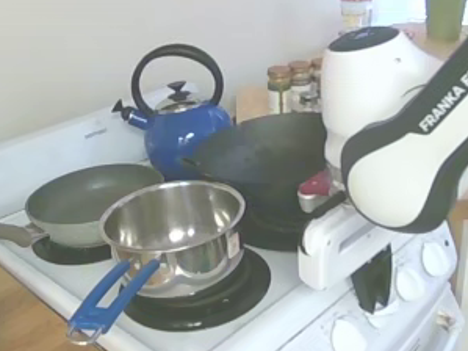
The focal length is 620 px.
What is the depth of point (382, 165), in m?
0.478
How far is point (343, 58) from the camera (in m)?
0.570
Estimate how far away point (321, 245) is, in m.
0.618
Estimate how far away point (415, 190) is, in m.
0.470
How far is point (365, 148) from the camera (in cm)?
49.0
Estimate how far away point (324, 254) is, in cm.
62.2
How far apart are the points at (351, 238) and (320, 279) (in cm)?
5.5
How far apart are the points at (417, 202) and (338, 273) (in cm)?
20.1
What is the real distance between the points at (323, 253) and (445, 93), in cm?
24.6
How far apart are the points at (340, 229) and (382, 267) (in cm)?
12.5
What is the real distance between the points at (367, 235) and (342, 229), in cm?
4.9
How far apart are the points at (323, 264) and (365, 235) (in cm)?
6.6
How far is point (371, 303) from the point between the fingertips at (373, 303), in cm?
2.3
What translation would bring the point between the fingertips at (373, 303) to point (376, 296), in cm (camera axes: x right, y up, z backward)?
-0.1, 1.3, 2.2
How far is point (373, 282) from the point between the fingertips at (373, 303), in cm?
5.0
